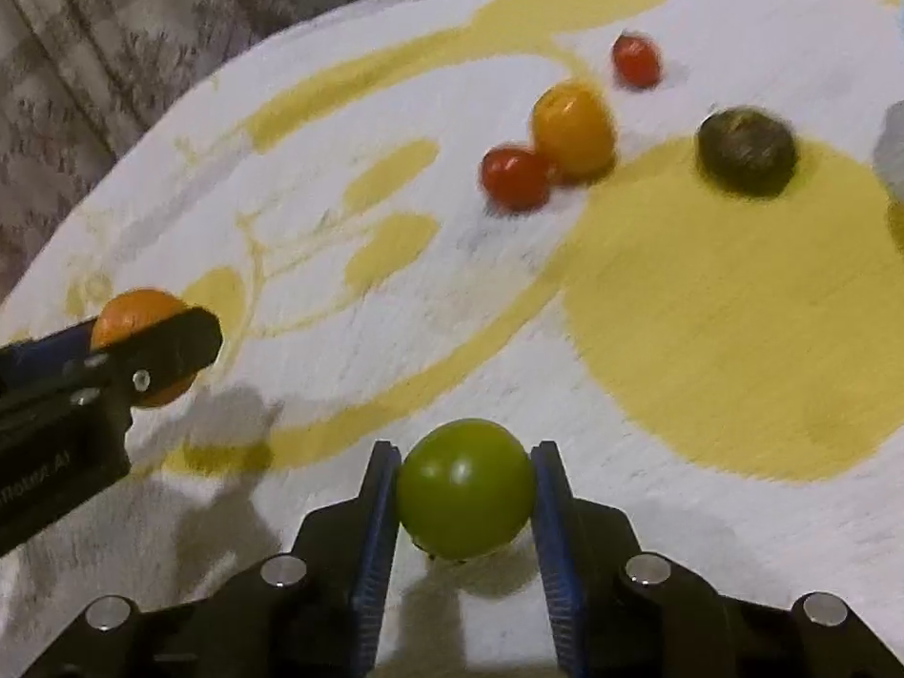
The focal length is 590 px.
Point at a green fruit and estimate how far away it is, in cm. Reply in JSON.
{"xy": [463, 489], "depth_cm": 10.7}
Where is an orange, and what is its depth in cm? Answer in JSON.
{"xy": [128, 313], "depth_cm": 16.3}
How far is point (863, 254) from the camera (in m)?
0.162
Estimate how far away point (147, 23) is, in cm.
51.6
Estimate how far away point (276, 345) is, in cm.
23.5
